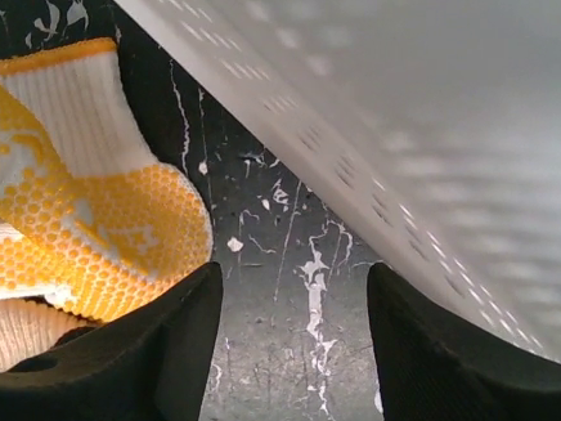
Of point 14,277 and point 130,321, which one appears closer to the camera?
point 130,321

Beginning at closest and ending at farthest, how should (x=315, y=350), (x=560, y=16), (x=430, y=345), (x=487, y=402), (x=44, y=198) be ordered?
(x=487, y=402), (x=430, y=345), (x=44, y=198), (x=560, y=16), (x=315, y=350)

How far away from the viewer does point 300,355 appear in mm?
232

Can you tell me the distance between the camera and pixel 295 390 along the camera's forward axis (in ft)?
0.775

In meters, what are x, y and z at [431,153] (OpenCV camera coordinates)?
(0.062, -0.023, 0.204)

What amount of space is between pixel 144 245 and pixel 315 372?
100 millimetres

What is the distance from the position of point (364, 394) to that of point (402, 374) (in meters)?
0.142

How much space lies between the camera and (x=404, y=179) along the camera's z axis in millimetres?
207

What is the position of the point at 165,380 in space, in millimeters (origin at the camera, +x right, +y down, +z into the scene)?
(-20, 30, 90)

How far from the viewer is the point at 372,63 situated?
199mm

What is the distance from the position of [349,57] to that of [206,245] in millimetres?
99

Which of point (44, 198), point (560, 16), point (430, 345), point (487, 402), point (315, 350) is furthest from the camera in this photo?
point (315, 350)

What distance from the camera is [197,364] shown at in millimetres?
117

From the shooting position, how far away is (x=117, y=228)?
188 mm

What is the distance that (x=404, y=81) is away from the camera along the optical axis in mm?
199

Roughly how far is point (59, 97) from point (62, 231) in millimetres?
75

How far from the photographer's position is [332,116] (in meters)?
0.206

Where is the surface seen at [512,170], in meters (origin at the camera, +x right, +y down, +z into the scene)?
(0.095, -0.016, 0.201)

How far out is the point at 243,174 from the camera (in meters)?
0.218

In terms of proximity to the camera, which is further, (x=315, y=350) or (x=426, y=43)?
(x=315, y=350)

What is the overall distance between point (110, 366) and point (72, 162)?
0.166 meters

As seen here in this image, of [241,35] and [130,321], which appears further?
[241,35]
